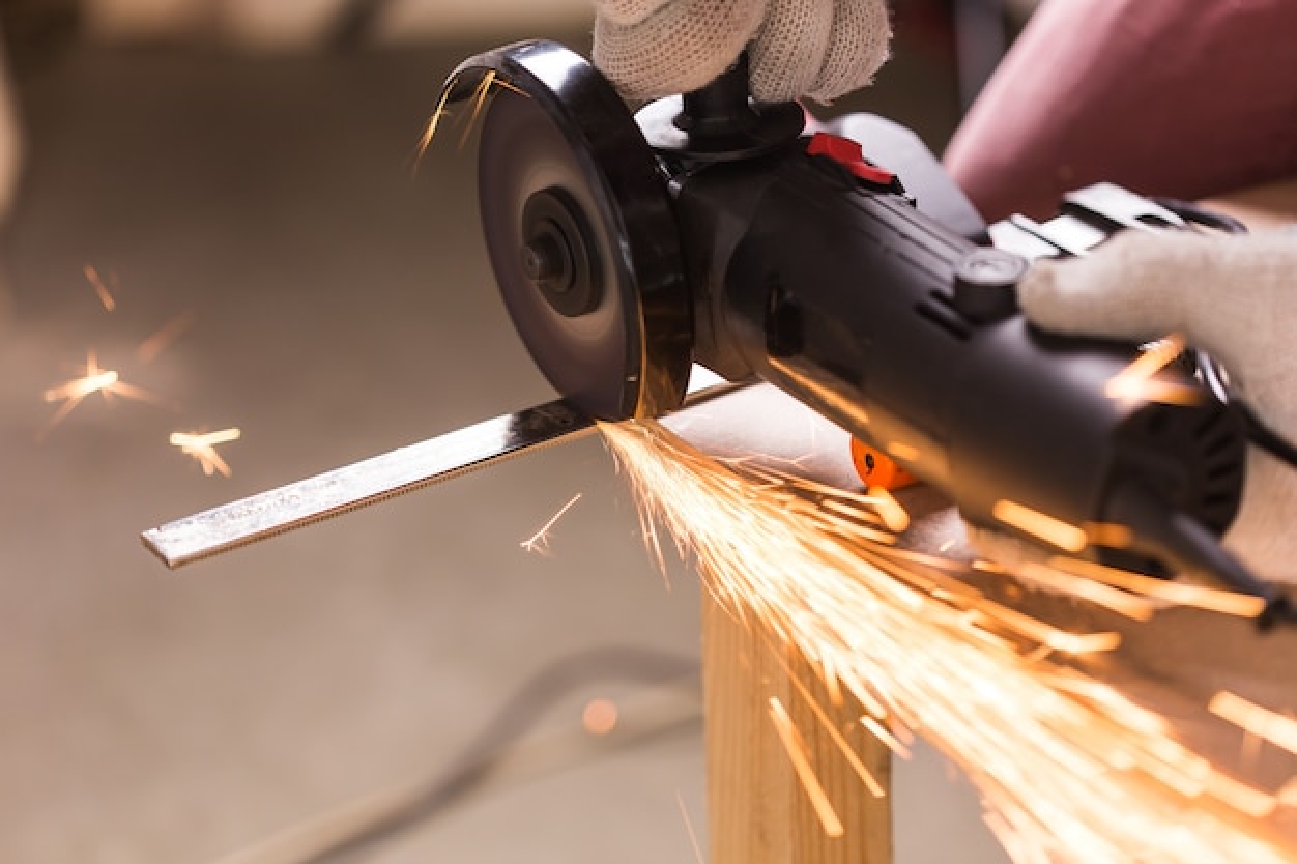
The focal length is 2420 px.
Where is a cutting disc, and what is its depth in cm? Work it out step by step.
Position in the image: (583, 235)
Opposite edges: (529, 44), (637, 413)
Apparent size = sqrt((637 - 529)**2 + (413 - 44)**2) = 384 px
Real size ~ 12.9 cm
Distance from the camera = focal length * real size / apparent size = 2420 * 12.9 / 384 = 81.3 cm
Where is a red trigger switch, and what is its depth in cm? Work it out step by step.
Position in the image: (850, 158)
Opposite edges: (811, 137), (894, 183)
Apparent size = sqrt((894 - 811)**2 + (183 - 137)**2) = 95 px
Real size ~ 3.1 cm
Distance from the camera = focal length * real size / apparent size = 2420 * 3.1 / 95 = 79.0 cm
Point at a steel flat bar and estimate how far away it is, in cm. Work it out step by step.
Position in the image: (365, 483)
Opposite edges: (150, 550), (581, 413)
Apparent size = sqrt((581 - 150)**2 + (550 - 413)**2) = 452 px
Real size ~ 15.3 cm
Distance from the camera = focal length * real size / apparent size = 2420 * 15.3 / 452 = 81.9 cm
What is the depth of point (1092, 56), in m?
1.206
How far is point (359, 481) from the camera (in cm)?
82.0
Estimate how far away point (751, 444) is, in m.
0.852
